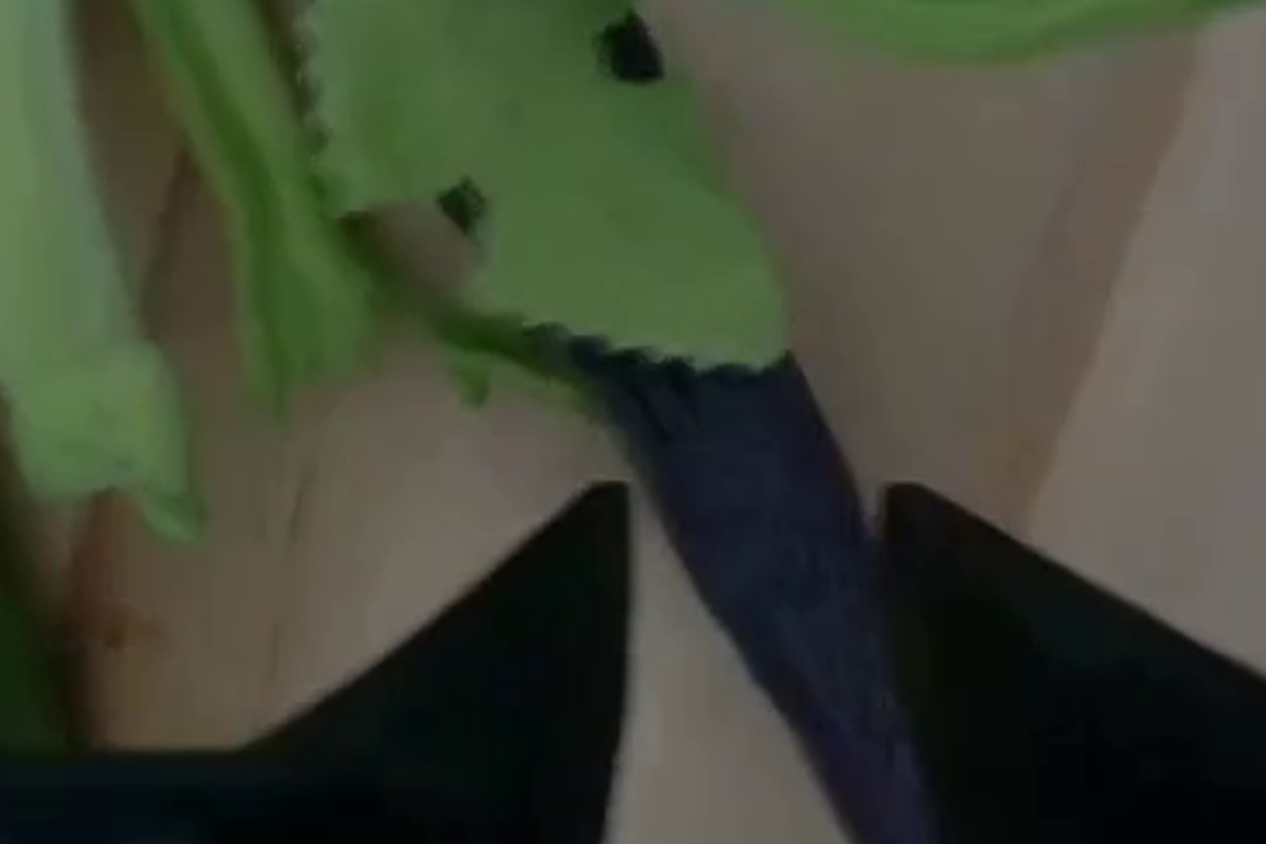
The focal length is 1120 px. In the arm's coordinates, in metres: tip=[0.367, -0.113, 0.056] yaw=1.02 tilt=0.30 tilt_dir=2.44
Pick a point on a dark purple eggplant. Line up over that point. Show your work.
Dark purple eggplant: at (762, 562)
Where the gripper would land: (725, 464)
Offset right in the picture ≈ 0.005 m
Offset up in the picture ≈ -0.014 m
Picture right, in the arm's axes = (cos(yaw), sin(yaw)) = (cos(1.02), sin(1.02)) = (0.523, 0.852)
Picture up, in the arm's axes = (-sin(yaw), cos(yaw)) = (-0.852, 0.523)
Move = offset right × picture right + offset up × picture up = 0.005 × (0.523, 0.852) + (-0.014) × (-0.852, 0.523) = (0.015, -0.003) m
New position = tip + move = (0.367, -0.113) + (0.015, -0.003) = (0.382, -0.116) m
Distance to move = √(0.015² + (-0.003)²) = 0.015 m
Already lined up (within 0.02 m)? 0.015 < 0.02, so yes
